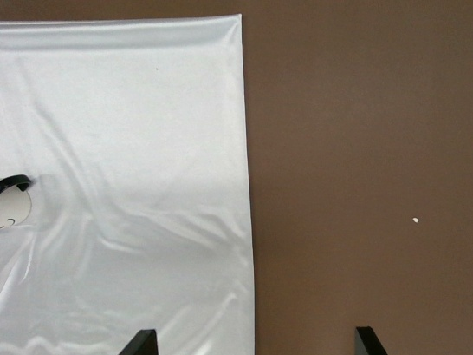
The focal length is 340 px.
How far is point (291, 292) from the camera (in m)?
0.65
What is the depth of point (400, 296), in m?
0.64
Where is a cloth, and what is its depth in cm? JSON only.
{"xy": [122, 113], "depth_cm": 58.5}
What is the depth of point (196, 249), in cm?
63.3
